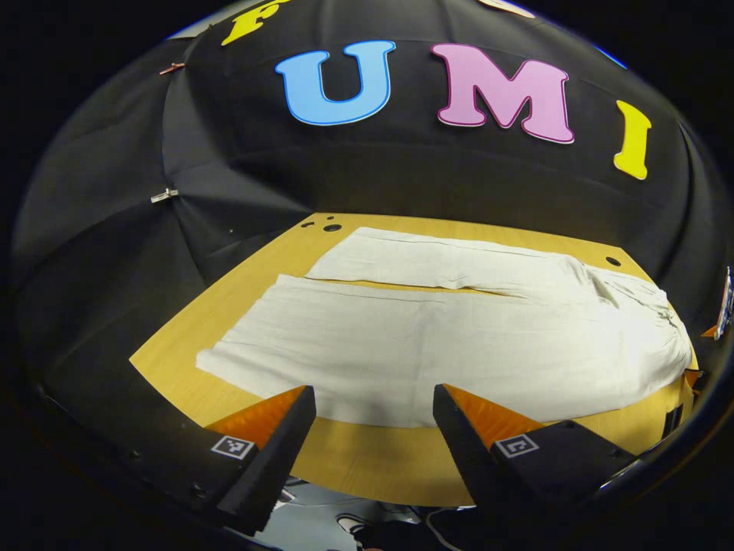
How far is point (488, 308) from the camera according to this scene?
1.161ft

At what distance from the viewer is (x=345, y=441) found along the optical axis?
0.644ft

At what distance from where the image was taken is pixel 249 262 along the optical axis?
1.883 ft

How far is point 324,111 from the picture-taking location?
506 millimetres

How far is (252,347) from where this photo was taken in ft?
1.050

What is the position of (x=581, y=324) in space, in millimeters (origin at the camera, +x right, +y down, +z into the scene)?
(349, 89, 277)

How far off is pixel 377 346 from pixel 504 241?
47.7 centimetres

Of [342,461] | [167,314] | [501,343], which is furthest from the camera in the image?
[167,314]

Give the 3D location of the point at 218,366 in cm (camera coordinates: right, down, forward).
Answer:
(-21.5, 14.7, 28.2)

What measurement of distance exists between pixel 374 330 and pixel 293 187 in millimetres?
623

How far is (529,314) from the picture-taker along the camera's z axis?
0.328 meters

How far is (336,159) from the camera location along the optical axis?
627 millimetres

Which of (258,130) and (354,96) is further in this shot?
(258,130)

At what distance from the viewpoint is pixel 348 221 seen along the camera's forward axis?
0.741 m

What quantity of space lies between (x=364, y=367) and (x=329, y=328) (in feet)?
0.311

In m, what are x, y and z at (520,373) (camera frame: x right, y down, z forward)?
(0.190, 0.137, 0.239)

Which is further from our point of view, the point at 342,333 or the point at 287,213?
the point at 287,213

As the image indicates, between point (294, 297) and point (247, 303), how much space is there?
0.318 feet

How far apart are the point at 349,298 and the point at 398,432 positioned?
26.0 cm

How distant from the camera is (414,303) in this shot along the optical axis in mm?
389

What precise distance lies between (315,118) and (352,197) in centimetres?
30.1

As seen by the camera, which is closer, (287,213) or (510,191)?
(510,191)

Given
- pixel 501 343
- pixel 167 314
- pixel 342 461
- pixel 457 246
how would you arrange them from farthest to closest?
pixel 167 314, pixel 457 246, pixel 501 343, pixel 342 461
